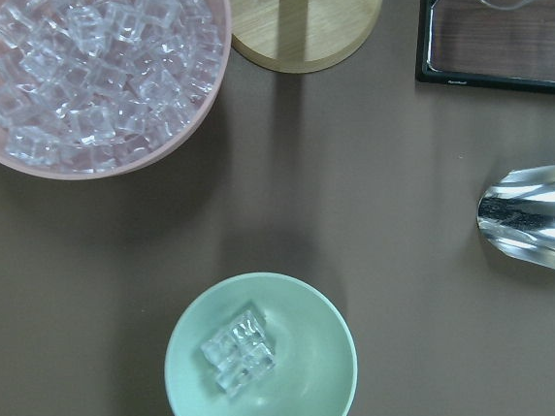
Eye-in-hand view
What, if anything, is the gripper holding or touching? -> No gripper fingers are clearly visible, so it cannot be determined whether anything is being held or touched.
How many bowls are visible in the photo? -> There are two bowls visible.
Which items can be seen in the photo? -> Pink bowl, mint-green bowl, clear cubes, round wooden board, black-edged tray, shiny metal scoop
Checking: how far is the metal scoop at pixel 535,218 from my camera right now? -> ~33.2 centimetres
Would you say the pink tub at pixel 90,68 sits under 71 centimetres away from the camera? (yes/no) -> Yes
